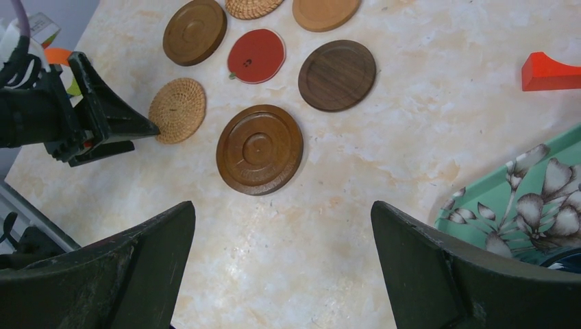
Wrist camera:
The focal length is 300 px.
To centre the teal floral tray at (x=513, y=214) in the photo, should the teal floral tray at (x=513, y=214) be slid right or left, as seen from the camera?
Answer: left
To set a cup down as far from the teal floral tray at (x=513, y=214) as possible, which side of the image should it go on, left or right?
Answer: left
